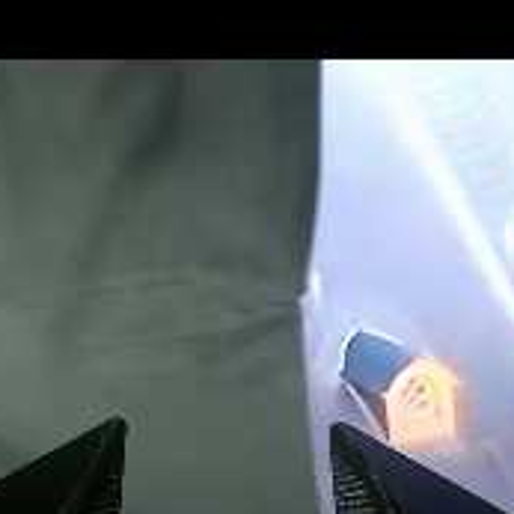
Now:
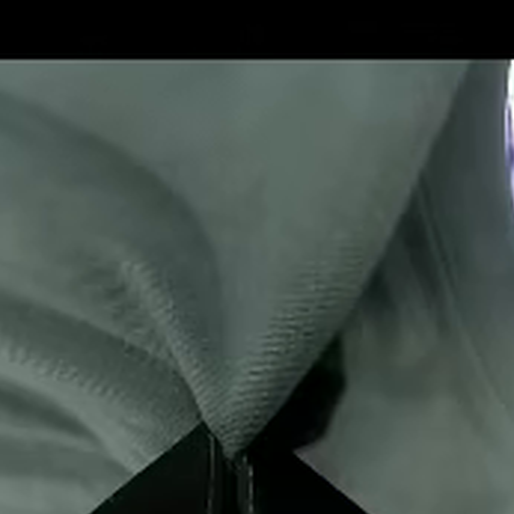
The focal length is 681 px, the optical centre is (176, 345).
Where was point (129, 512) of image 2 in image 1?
on the gripper
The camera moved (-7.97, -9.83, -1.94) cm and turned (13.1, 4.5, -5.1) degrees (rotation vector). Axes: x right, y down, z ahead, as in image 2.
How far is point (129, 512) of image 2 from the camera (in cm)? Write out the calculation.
In image 1: it moves with the camera, so can't triangulate
Depth by eye: about 11.7 cm
